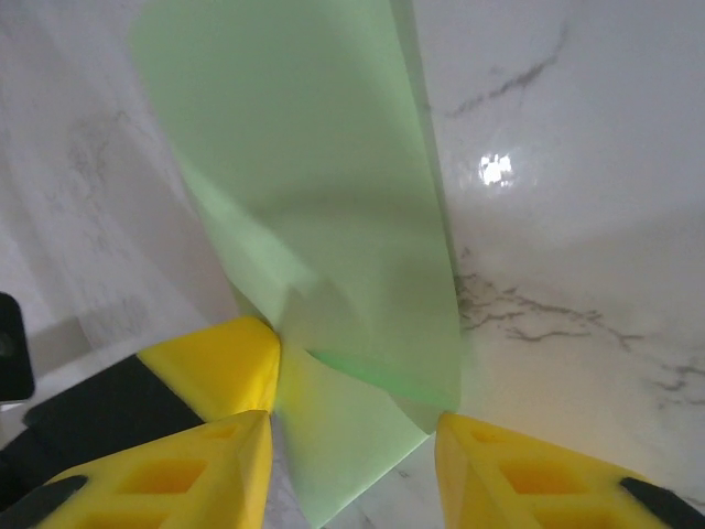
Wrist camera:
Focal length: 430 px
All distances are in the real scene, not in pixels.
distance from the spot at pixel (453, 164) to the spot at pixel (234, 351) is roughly 8.9 cm
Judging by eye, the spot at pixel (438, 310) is 9.0 cm from the camera.
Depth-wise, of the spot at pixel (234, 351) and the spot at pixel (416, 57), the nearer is the spot at pixel (416, 57).
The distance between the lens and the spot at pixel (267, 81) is 10.3 cm.
